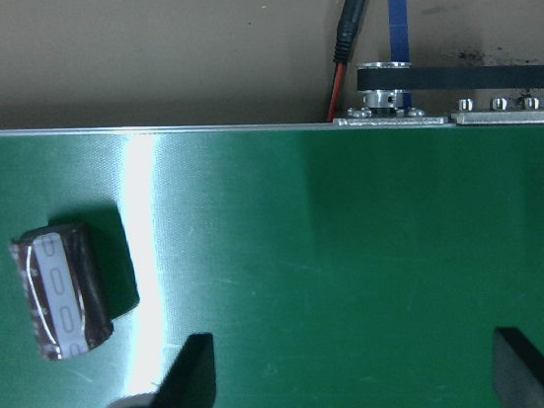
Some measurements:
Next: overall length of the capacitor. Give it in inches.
around 2.4 in
